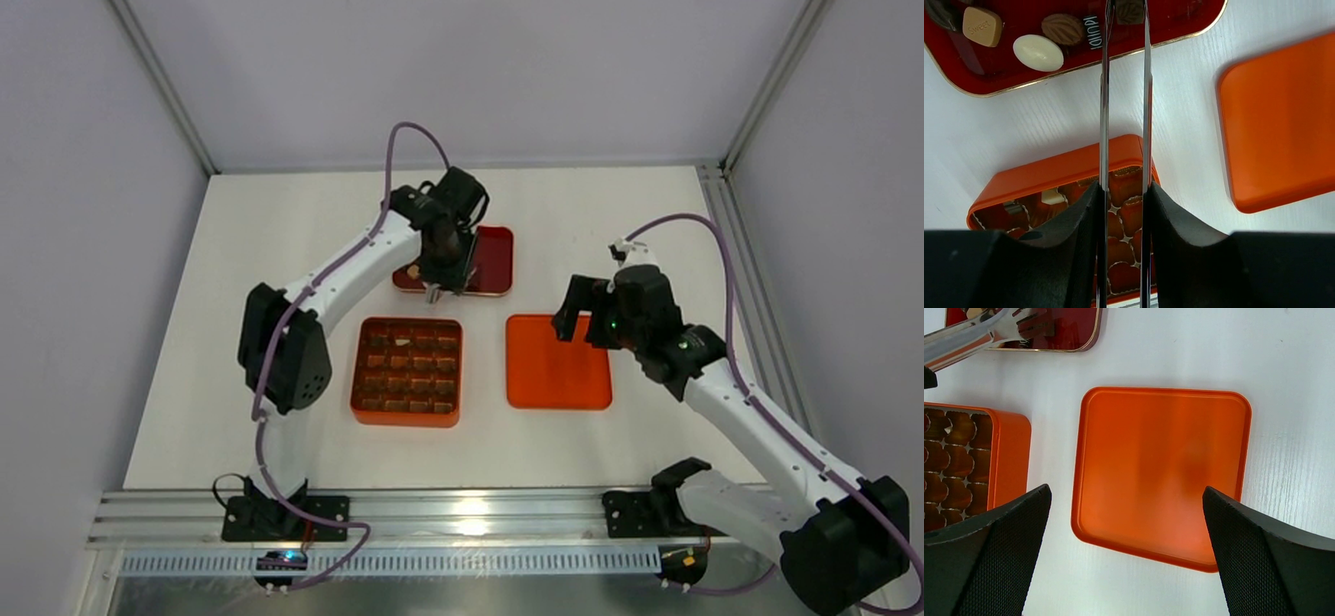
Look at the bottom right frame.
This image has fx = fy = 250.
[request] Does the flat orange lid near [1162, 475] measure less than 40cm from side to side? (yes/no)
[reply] Yes.
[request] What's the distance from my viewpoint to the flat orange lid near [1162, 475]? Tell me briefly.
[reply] Estimated at 27.8cm.
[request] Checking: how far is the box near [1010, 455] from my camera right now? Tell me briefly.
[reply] Roughly 30.4cm.
